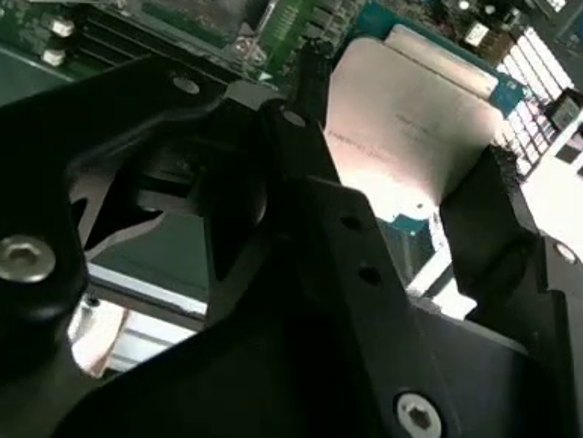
The cpu at 417,109 sits 138 millimetres from the camera.
Comparing the spot at pixel 290,431 and the spot at pixel 310,115, the more distant object is the spot at pixel 310,115.
The spot at pixel 271,147 lies at a distance from the spot at pixel 249,325 of about 34 millimetres.
The spot at pixel 61,47 and the cpu at 417,109 are 277 millimetres apart.
